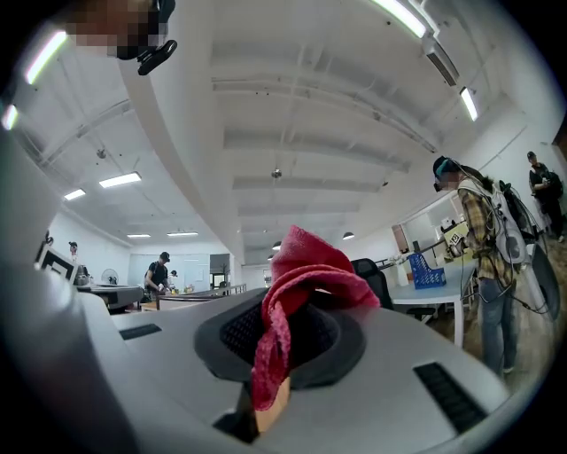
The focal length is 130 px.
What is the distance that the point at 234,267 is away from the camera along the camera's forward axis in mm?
5190

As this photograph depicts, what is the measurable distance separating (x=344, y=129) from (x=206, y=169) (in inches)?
108.77

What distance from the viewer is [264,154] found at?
9.380 feet

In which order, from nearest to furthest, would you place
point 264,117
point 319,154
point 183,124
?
point 183,124 → point 264,117 → point 319,154

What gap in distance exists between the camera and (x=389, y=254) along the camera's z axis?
180.90 inches

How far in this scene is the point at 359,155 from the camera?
306.6 cm

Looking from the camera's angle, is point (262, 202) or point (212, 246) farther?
point (212, 246)

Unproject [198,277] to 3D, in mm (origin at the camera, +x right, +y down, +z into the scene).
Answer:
(-3311, 2145, 4505)

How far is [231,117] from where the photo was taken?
190.2 centimetres

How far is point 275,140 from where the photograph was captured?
254.9 centimetres

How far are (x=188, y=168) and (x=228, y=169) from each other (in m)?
2.03

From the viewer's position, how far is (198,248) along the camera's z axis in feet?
17.27

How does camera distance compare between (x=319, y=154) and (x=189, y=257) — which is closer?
(x=319, y=154)

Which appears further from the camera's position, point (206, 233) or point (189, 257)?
point (206, 233)

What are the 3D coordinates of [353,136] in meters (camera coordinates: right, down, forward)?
(1.601, -1.966, 2.552)

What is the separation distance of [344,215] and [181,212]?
699.1 centimetres

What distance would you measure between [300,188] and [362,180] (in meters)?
2.33

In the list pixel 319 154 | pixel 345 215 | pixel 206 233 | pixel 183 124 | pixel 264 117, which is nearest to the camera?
pixel 183 124

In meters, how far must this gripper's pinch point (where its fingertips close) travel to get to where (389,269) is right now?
1.68

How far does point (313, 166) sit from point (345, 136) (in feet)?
3.67

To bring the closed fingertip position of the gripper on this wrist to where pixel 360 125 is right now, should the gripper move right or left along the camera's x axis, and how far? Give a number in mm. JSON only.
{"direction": "right", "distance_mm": 1624}

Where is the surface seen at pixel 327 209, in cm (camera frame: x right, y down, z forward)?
(185.7, -56.9, 554.7)

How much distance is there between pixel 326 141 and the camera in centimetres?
267.7

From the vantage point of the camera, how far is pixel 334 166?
3.48m

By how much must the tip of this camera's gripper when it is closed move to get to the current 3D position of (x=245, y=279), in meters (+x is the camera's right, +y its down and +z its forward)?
(-1.957, 2.882, 6.381)

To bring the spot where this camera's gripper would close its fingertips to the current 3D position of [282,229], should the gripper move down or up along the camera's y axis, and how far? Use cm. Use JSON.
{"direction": "down", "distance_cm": 24.0}

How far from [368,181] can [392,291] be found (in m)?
4.41
